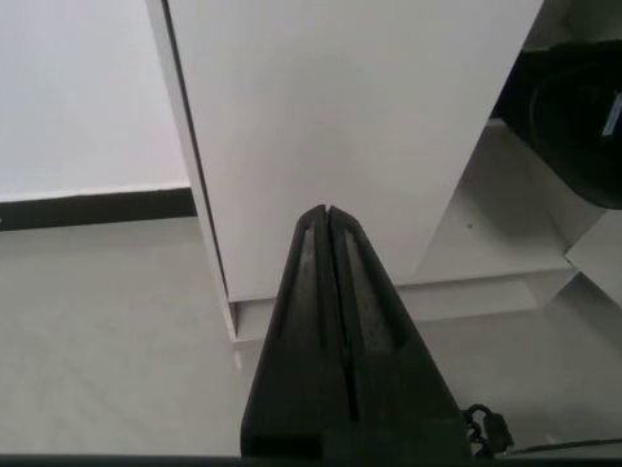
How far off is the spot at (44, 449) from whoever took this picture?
Around 50.9 centimeters.

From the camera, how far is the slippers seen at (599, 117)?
Around 34.4 centimeters.

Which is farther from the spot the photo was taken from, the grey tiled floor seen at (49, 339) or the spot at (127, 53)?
The grey tiled floor seen at (49, 339).

